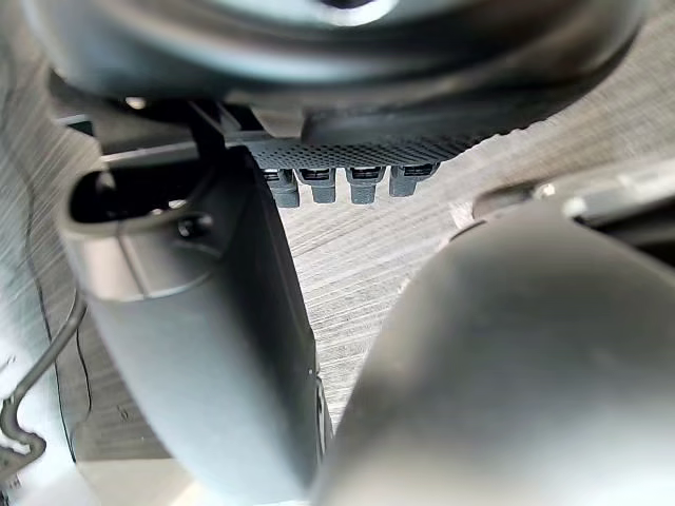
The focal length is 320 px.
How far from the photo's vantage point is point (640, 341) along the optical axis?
0.203 feet

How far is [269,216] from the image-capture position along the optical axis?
0.205 feet

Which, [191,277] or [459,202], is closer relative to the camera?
[191,277]

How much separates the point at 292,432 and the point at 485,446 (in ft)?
0.132

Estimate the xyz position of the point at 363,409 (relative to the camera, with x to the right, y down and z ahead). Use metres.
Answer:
(0.005, 0.036, 0.074)

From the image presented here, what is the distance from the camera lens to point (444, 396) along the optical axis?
6.5 centimetres

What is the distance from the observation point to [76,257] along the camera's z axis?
0.044m

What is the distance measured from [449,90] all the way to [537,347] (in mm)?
50

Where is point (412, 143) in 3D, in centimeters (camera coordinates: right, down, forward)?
(1.7, -2.7, 7.7)

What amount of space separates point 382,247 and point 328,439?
59.9cm

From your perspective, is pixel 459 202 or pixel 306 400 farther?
pixel 459 202

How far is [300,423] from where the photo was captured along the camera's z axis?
7.3 cm

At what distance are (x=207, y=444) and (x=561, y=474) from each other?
0.205 feet

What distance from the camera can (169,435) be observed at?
0.205 feet

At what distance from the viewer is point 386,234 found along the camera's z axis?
2.167 feet

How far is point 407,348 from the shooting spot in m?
0.078

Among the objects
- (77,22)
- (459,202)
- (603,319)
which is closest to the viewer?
(77,22)

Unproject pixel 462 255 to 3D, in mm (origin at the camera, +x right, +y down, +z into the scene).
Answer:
(35, 0, 93)

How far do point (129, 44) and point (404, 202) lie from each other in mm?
609

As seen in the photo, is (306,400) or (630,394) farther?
(306,400)

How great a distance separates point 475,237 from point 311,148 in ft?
0.203

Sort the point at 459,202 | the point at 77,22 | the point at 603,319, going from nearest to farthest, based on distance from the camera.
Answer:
1. the point at 77,22
2. the point at 603,319
3. the point at 459,202

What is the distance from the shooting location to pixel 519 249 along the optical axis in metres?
0.081
